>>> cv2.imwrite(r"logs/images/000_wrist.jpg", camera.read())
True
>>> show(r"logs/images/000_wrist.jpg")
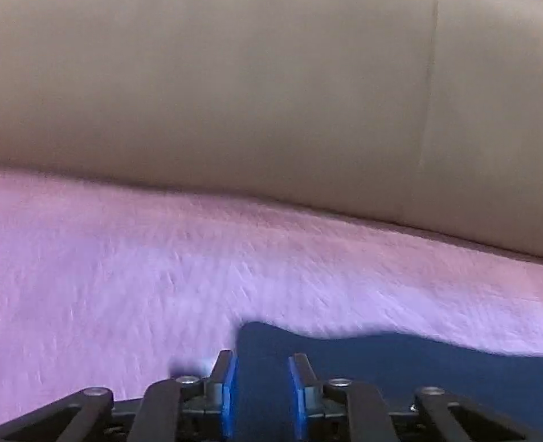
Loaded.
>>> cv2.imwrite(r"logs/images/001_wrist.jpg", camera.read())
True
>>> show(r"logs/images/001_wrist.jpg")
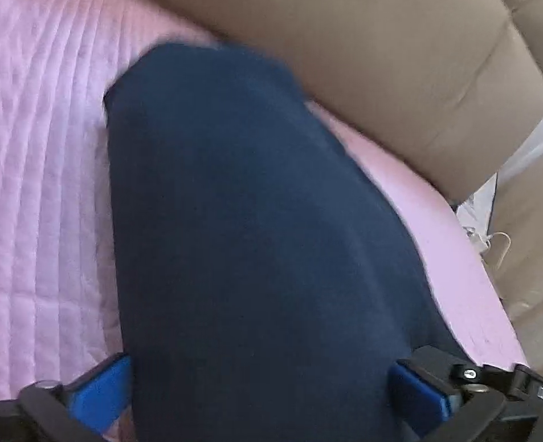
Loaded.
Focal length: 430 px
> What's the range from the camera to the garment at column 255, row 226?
The camera is 15.1 centimeters from the garment at column 255, row 226.
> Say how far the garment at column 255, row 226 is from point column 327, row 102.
44.4 centimeters or so.
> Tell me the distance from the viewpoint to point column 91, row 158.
I'd say 22.2 centimeters.
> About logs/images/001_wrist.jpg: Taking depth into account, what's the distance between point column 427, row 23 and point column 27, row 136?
Around 51.5 centimeters.
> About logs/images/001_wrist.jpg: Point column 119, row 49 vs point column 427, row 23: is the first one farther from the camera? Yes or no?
no
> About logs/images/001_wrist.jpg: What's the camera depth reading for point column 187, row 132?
The camera is 17.3 centimeters from point column 187, row 132.
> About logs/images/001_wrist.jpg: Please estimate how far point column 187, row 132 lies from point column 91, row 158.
Approximately 8.3 centimeters.
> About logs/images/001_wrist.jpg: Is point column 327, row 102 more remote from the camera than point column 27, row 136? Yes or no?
yes
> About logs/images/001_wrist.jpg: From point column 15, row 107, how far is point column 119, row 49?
I get 13.0 centimeters.
